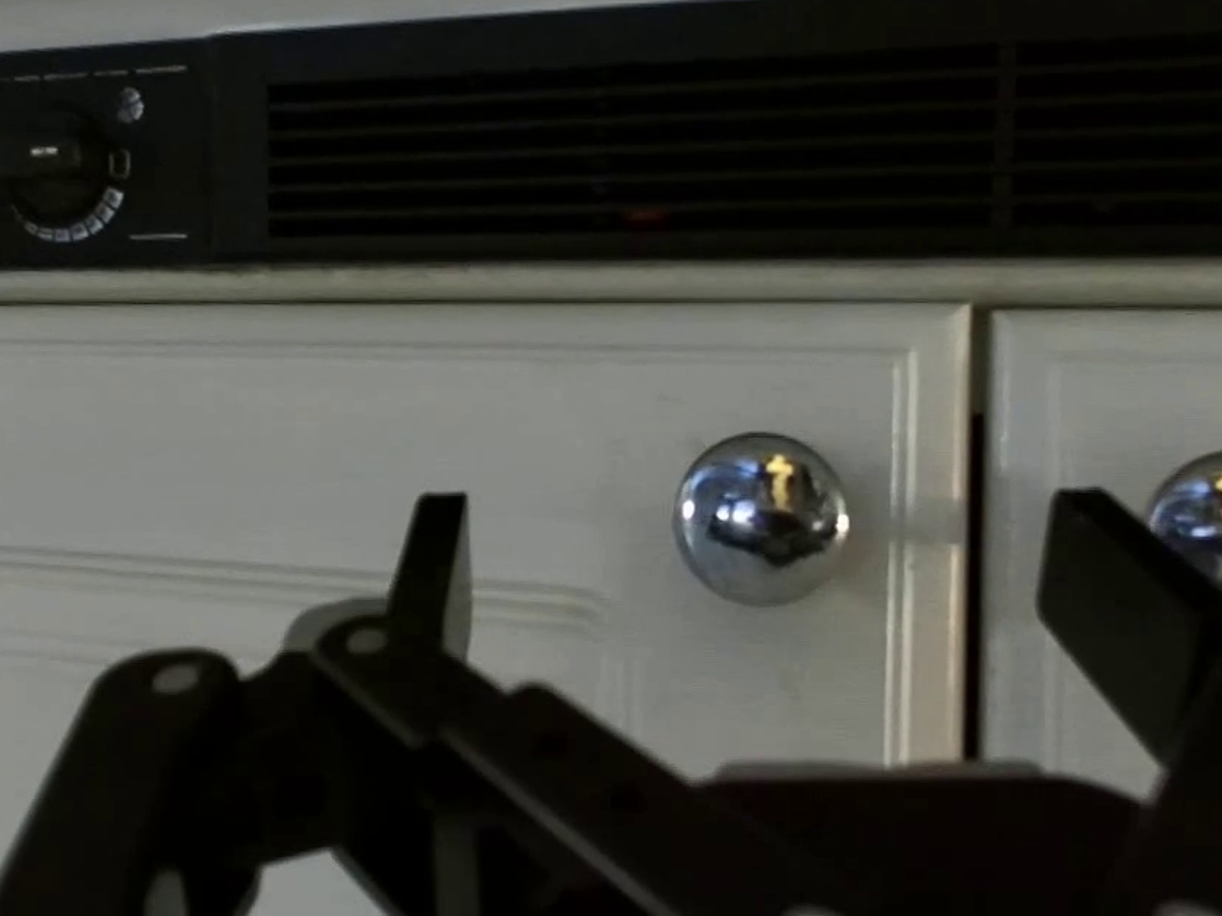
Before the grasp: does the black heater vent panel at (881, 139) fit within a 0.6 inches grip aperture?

no

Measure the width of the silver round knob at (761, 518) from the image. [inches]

1.3 inches

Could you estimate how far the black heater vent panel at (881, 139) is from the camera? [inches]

8.0 inches

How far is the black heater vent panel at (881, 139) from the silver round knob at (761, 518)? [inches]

3.0 inches

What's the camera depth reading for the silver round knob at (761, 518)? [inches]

7.8 inches

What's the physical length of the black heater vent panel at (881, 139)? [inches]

5.9 inches

